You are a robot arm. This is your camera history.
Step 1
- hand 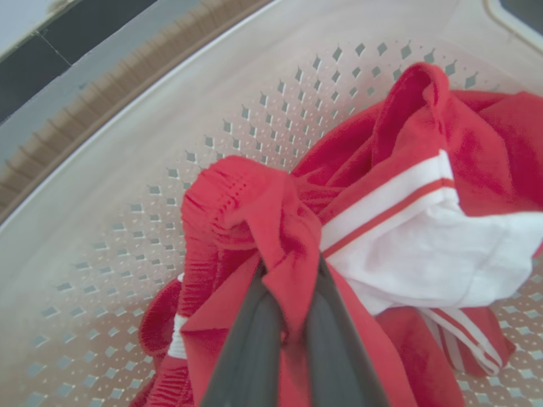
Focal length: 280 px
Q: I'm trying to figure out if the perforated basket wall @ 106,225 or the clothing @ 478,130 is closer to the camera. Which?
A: the clothing
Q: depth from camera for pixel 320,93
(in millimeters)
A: ~165 mm
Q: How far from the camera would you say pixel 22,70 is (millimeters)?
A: ~290 mm
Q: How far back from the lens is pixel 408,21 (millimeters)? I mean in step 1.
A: ~125 mm
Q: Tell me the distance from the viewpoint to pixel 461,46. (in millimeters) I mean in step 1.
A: ~121 mm
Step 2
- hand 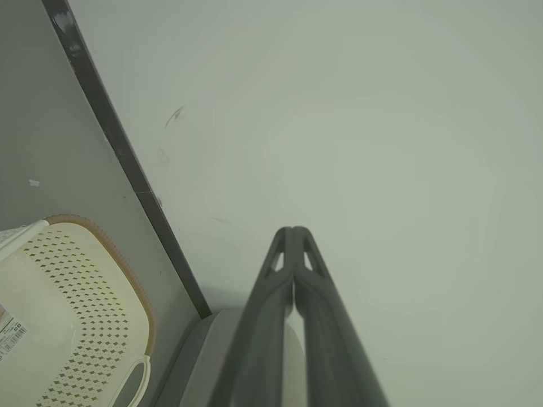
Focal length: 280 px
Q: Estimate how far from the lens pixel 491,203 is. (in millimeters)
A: ~429 mm
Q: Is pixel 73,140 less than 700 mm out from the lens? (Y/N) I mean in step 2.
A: Y
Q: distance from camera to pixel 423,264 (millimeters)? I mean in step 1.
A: ~108 mm
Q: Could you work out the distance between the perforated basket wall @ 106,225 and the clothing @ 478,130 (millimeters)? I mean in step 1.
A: ~173 mm
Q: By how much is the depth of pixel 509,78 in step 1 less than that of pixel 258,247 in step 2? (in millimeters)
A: 475 mm
